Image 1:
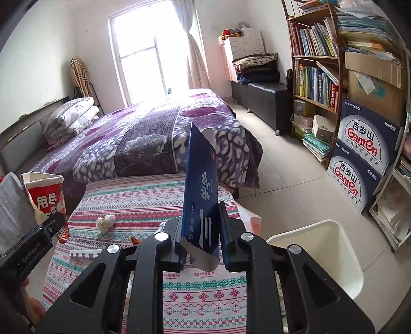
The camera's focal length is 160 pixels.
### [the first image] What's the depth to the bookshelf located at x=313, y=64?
0.69 meters

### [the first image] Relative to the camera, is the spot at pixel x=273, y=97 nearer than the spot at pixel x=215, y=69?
yes

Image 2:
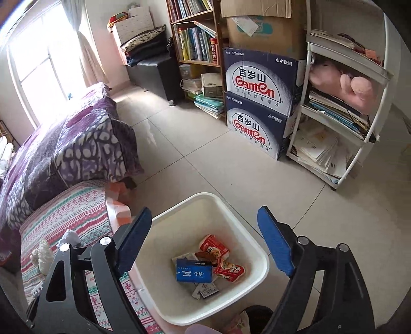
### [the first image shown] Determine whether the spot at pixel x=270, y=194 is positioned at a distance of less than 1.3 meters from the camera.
yes

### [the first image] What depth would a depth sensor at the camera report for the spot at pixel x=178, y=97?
1.44 meters

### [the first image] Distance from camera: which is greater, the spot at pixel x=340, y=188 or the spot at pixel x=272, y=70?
the spot at pixel x=272, y=70

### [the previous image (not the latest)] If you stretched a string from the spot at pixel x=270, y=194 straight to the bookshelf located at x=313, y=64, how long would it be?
0.90 meters

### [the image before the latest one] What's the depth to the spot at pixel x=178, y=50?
1.95 meters

